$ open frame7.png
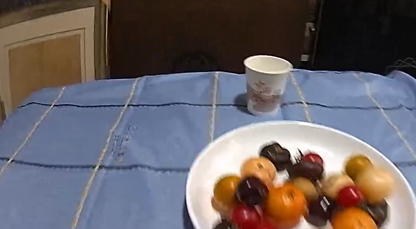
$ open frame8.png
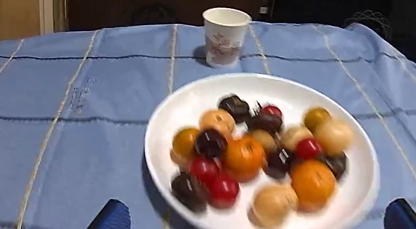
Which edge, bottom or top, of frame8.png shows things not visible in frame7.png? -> Bottom
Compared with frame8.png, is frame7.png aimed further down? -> No
